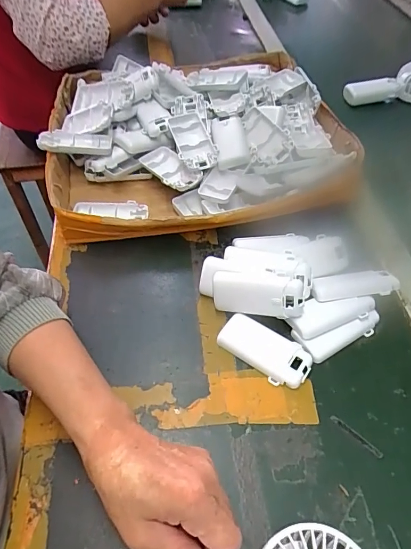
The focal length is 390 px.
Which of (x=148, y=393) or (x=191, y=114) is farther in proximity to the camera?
(x=191, y=114)

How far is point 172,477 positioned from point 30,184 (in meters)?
0.948

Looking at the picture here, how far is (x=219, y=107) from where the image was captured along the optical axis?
1.821 feet

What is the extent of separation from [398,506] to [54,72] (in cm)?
76.6

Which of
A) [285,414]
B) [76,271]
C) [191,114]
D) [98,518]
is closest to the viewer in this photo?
[98,518]

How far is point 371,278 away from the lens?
0.433 metres

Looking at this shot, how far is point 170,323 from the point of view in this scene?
16.95 inches

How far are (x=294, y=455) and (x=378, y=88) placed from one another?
641 mm

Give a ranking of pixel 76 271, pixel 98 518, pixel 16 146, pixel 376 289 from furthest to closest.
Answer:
pixel 16 146
pixel 76 271
pixel 376 289
pixel 98 518

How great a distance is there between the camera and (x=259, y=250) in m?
0.452

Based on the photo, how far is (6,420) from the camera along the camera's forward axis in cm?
37.4

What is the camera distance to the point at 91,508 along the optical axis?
12.57 inches

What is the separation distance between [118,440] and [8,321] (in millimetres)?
141

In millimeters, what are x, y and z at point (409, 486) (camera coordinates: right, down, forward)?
(173, 180, 334)

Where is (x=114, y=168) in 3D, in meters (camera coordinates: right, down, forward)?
(-0.122, -0.142, 0.528)

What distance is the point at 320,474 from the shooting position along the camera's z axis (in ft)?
1.108

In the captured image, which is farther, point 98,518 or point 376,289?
point 376,289

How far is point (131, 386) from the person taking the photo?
1.258 feet

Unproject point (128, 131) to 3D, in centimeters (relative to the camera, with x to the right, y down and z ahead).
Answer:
(-11.0, -20.5, 56.5)

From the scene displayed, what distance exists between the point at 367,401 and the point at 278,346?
98 millimetres

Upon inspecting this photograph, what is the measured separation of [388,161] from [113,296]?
0.751 m

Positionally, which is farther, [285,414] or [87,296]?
[87,296]

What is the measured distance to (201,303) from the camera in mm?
445
